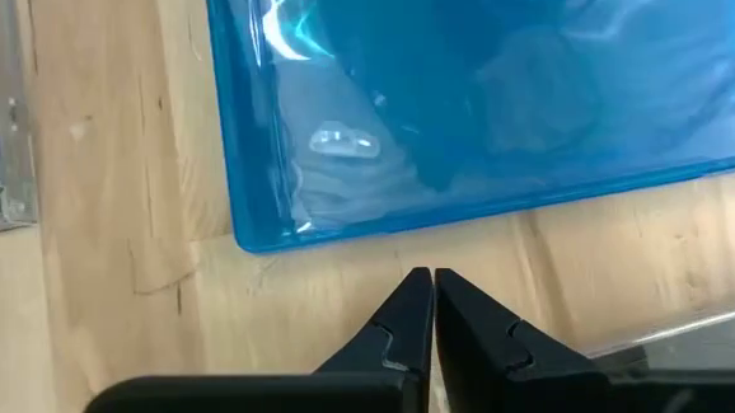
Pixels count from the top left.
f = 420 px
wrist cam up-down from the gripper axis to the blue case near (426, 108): up 4 cm
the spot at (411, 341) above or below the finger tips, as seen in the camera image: below
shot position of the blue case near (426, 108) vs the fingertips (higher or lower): higher
